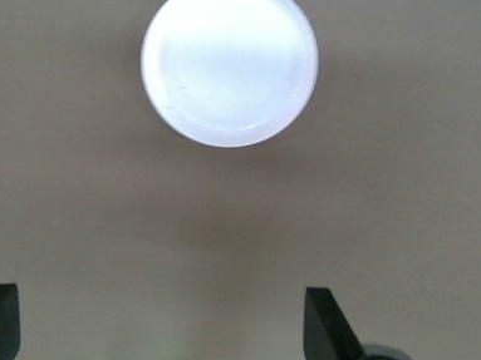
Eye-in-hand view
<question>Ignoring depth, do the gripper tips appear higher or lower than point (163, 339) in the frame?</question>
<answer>higher</answer>
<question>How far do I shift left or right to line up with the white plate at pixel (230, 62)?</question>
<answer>right: 1.9 inches</answer>
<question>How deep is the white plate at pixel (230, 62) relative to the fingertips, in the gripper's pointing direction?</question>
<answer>14.9 inches</answer>
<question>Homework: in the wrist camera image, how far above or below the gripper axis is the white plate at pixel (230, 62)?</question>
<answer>up: 3.2 inches</answer>
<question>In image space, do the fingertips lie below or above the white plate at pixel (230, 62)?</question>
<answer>below</answer>
